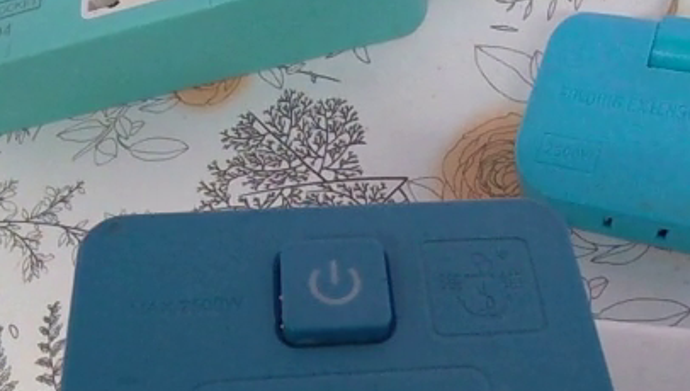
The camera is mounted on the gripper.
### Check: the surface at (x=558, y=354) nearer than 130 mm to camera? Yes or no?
Yes

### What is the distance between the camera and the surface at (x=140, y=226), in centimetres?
~8.8 cm

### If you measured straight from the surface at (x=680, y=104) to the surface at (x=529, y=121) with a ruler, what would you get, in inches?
~1.4 in

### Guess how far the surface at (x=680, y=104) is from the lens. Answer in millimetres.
~175 mm

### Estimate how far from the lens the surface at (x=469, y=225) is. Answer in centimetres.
~9.0 cm

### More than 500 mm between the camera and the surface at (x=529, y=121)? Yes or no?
No

